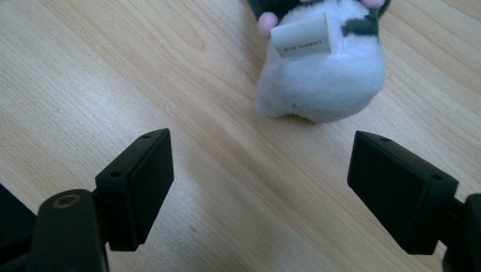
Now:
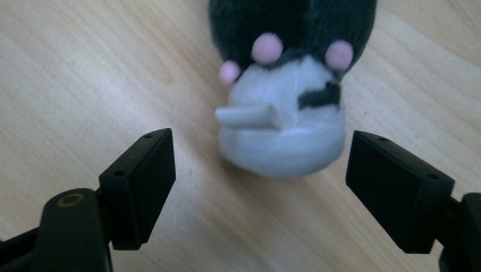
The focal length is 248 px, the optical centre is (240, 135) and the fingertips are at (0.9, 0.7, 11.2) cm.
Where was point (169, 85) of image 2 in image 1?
[202, 51]
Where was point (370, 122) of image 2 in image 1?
[395, 81]
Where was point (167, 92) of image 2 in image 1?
[200, 58]
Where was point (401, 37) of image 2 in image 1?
[417, 3]
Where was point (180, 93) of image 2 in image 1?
[213, 58]
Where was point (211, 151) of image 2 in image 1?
[244, 114]
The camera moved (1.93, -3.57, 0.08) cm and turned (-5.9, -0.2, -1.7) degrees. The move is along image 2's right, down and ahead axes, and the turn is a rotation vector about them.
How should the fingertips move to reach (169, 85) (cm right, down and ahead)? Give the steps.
Same point in image 1: (202, 51)
Lens distortion: small
With the camera's turn undone = (202, 51) rotated by (5.9, 0.2, 1.7) degrees = (204, 20)
Disparity in y = 20 − 85 = -65 px
Pixels from centre = 20 − 135 = -115 px
Depth = (focal length × move down − pixels from centre × move ahead) / disparity = (248 × (-3.57) − (-115) × 0.08) / (-65) = (-885.36 − (-9.2)) / (-65) = -876.16 / (-65) = 13.5 cm
Right of the camera = (x − centre x) × depth / focal length = (169 − 240) × 13.5 / 248 = -3.9 cm
Down from the camera = (y − centre y) × depth / focal length = (85 − 135) × 13.5 / 248 = -2.7 cm
From the fingertips = (right, down, depth) − fingertips = (-3.9, -2.7, 13.5) − (0.9, 0.7, 11.2) = (-4.8, -3.4, 2.3) cm
Between the fingers? no
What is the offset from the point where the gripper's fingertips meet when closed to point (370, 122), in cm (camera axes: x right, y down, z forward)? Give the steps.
Same point in image 1: (395, 81)
Lens distortion: small
With the camera's turn undone = (395, 81) rotated by (5.9, 0.2, 1.7) degrees = (402, 58)
Disparity in y = 58 − 122 = -64 px
Pixels from centre = 58 − 135 = -77 px
Depth = (focal length × move down − pixels from centre × move ahead) / disparity = (248 × (-3.57) − (-77) × 0.08) / (-64) = (-885.36 − (-6.16)) / (-64) = -879.2 / (-64) = 13.7 cm
Right of the camera = (x − centre x) × depth / focal length = (370 − 240) × 13.7 / 248 = 7.2 cm
Down from the camera = (y − centre y) × depth / focal length = (122 − 135) × 13.7 / 248 = -0.7 cm
From the fingertips = (right, down, depth) − fingertips = (7.2, -0.7, 13.7) − (0.9, 0.7, 11.2) = (6.3, -1.4, 2.5) cm
Between the fingers? no
